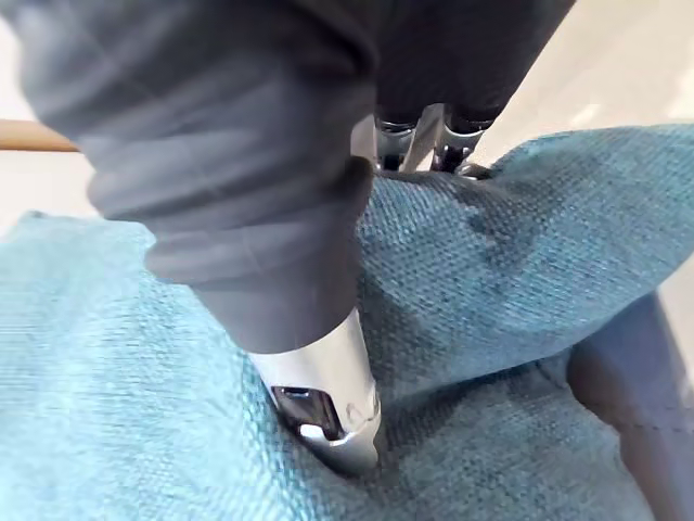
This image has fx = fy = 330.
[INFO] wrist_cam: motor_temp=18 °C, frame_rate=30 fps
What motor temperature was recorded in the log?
The log recorded a motor temperature of 18 °C.
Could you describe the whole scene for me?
Two robot grippers, covered in dark grey material and ending in shiny metal tips, are touching a textured blue fabric item that is folded or bunched up. The background is pale and brightly lit, with a thin brown strip at the left edge and a greyish shape at the lower right.
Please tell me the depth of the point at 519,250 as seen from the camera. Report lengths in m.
0.084 m
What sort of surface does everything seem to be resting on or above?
A pale, light-coloured surface
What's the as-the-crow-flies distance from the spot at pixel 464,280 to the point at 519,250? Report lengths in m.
0.016 m
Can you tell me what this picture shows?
It shows robot grippers with dark grey sleeves and shiny metal tips pressed against a blue woven fabric item.
